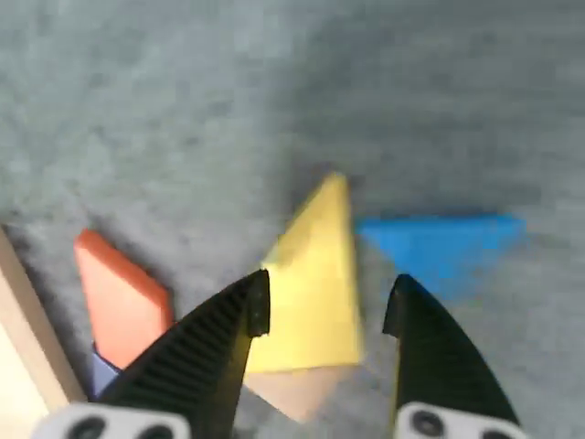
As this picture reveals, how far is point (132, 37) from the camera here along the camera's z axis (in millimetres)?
107

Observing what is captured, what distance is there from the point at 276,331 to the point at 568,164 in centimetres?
10.1

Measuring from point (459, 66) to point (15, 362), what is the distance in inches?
7.22

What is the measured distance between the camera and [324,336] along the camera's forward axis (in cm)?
14.0

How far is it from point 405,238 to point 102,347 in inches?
4.35

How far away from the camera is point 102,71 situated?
111mm

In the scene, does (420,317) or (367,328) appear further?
(367,328)

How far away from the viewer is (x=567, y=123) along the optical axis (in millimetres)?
110

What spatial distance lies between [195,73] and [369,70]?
0.046 meters

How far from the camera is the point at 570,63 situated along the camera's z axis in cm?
10.4

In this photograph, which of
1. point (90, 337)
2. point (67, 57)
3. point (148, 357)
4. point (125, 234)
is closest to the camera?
point (148, 357)

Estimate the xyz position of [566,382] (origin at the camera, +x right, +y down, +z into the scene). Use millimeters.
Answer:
(103, 62, 153)

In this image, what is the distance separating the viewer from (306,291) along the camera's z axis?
0.133 meters

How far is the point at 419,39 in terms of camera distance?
0.339 ft

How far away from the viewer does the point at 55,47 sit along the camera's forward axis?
10.9 cm

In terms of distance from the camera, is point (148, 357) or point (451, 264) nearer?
point (148, 357)

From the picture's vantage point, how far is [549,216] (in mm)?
123

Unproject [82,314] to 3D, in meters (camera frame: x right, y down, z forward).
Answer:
(-0.074, 0.036, 0.150)

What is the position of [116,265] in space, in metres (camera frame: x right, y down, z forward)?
(-0.054, 0.016, 0.132)

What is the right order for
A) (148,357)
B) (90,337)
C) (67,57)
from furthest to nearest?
(90,337)
(67,57)
(148,357)

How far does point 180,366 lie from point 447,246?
0.266 ft

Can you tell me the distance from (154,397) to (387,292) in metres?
0.084

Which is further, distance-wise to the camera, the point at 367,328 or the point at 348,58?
the point at 367,328
